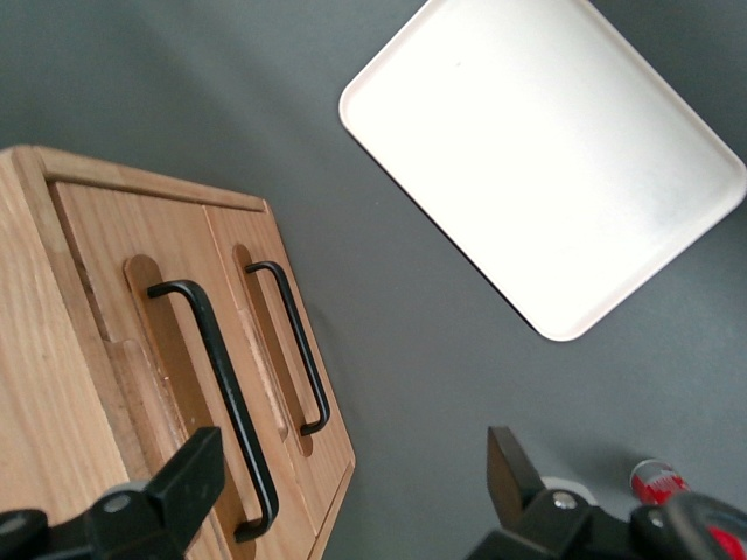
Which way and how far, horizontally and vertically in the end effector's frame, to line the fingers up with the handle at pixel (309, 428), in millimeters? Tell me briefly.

You'd move 57 mm left and 120 mm down.

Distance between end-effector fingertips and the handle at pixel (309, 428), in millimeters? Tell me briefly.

286 mm.

